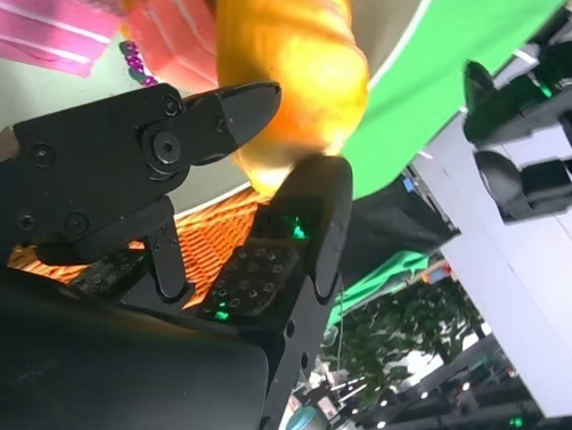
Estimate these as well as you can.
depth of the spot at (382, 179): 26 inches
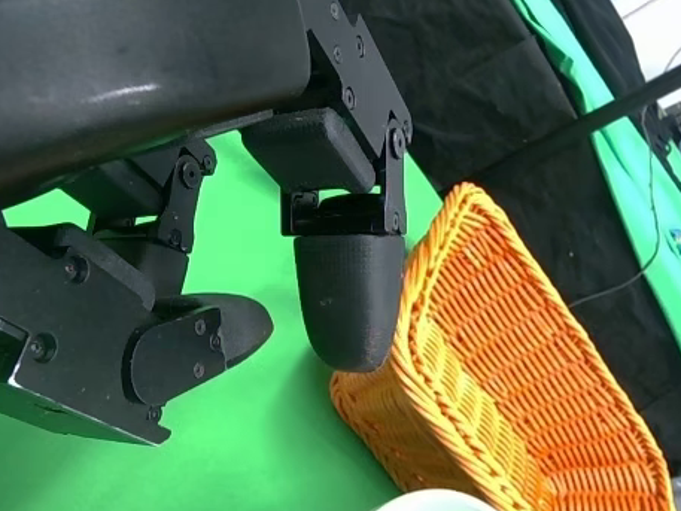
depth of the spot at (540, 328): 17 inches
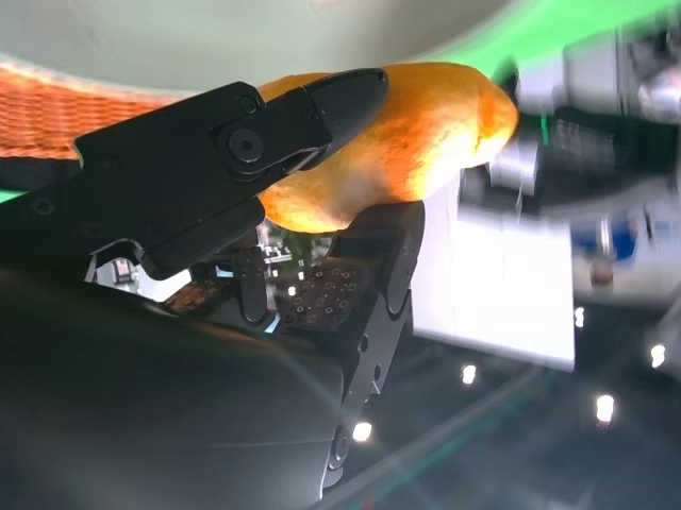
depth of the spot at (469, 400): 160 inches
